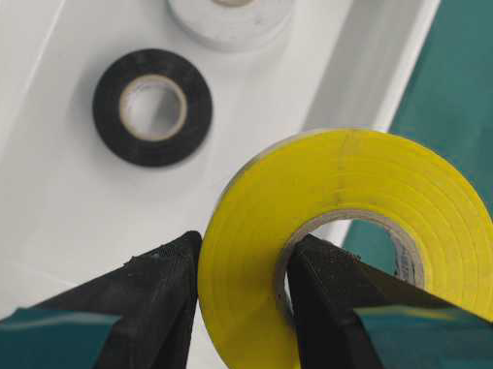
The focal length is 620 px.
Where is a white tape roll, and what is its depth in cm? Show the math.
Pixel: (226, 24)
Endpoints: (181, 25), (285, 25)
Size in the image = 285 - 181 = 104 px
True size ≈ 6.0 cm
Depth = focal length × true size / size in the image = 620 × 6.0 / 104 = 35.8 cm
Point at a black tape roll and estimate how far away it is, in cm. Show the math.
Pixel: (157, 63)
Endpoints: (93, 107), (212, 107)
Size in the image = 212 - 93 = 119 px
True size ≈ 6.6 cm
Depth = focal length × true size / size in the image = 620 × 6.6 / 119 = 34.4 cm
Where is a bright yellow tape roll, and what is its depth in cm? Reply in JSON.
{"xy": [377, 176], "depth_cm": 14.4}
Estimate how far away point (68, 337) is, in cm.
9.3
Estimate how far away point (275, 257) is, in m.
0.150
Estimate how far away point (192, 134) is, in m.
0.349
